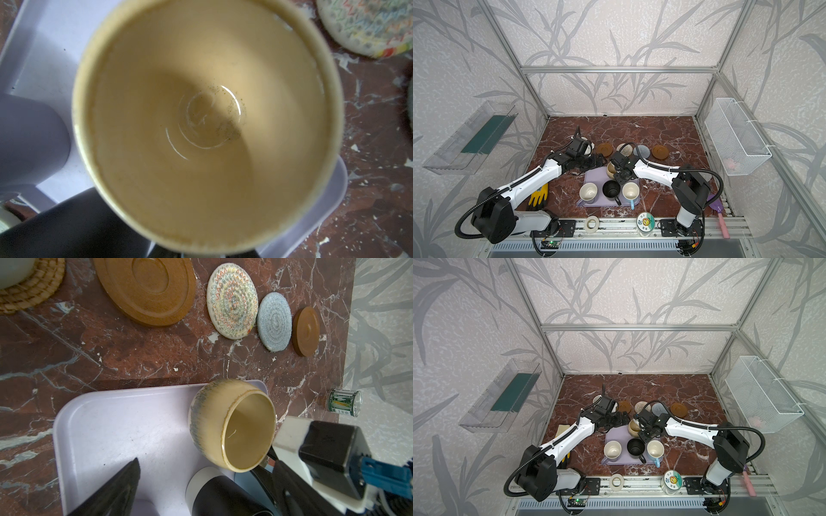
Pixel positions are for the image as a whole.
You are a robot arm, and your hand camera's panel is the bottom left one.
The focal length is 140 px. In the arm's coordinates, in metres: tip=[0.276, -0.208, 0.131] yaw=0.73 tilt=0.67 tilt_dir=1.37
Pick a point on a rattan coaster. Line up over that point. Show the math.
Rattan coaster: at (33, 293)
Spot straight below the gripper: (159, 420)
Error right in the picture ≈ -0.103 m
Error up in the picture ≈ 0.123 m
Picture right, in the arm's axes = (cos(yaw), sin(yaw)) = (cos(0.73), sin(0.73)) = (0.745, 0.667)
Picture up, in the arm's axes = (-sin(yaw), cos(yaw)) = (-0.667, 0.745)
Move = error right × picture right + error up × picture up = -0.103 × (0.745, 0.667) + 0.123 × (-0.667, 0.745) = (-0.159, 0.023) m
Goal = tip + move = (0.276, -0.208) + (-0.159, 0.023) = (0.117, -0.185) m
Length of the move = √((-0.159)² + 0.023²) = 0.161 m
Lined up before the move (within 0.02 m)? 0.161 ≥ 0.02, so no
